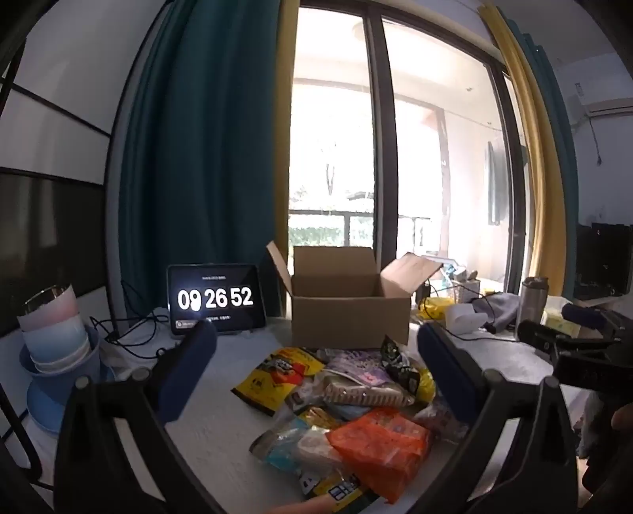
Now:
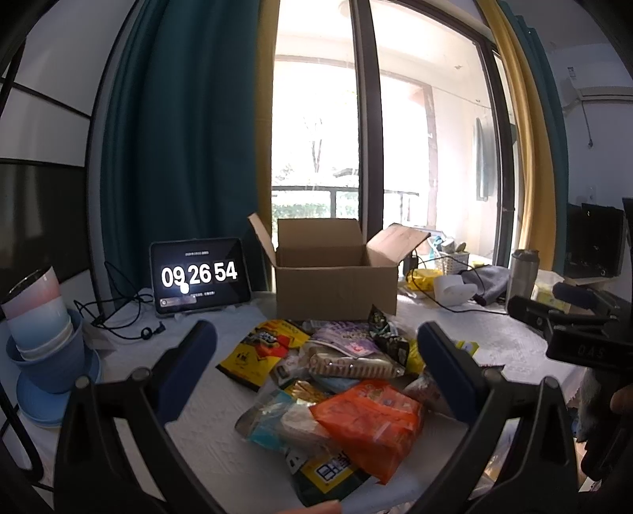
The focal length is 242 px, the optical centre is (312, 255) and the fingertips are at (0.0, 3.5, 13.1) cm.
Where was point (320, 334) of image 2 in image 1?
[335, 363]
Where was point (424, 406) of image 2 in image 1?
[432, 432]
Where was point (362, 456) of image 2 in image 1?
[372, 478]
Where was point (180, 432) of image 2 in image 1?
[195, 452]
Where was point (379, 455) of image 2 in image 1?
[388, 477]
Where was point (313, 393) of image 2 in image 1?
[327, 419]
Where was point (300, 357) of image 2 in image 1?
[315, 385]
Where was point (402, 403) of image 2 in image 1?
[411, 430]
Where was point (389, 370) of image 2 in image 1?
[399, 399]
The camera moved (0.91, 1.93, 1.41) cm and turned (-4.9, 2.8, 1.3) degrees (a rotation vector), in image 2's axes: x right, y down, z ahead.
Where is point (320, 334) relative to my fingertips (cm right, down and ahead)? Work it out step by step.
Same point in image 1: (335, 363)
Lens distortion: small
With the camera's turn undone = (335, 363) rotated by (4.9, -2.8, -1.3) degrees = (325, 338)
Disparity in x = 325 - 320 = 5 px, too small to triangulate
Estimated depth ≈ 36.9 cm
Right of the camera ≈ 1.2 cm
Down from the camera ≈ 12.5 cm
From the fingertips = (right, down, depth) - fingertips = (1.2, 12.5, 36.9) - (0.0, 3.5, 13.1) = (1.2, 9.0, 23.8) cm
Between the fingers? no
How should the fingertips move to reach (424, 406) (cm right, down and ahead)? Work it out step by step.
Same point in image 1: (432, 432)
Lens distortion: too large to triangulate
Estimated depth ≈ 22.7 cm
Right of the camera ≈ 13.4 cm
Down from the camera ≈ 18.2 cm
From the fingertips = (right, down, depth) - fingertips = (13.4, 18.2, 22.7) - (0.0, 3.5, 13.1) = (13.4, 14.7, 9.6) cm
Between the fingers? no
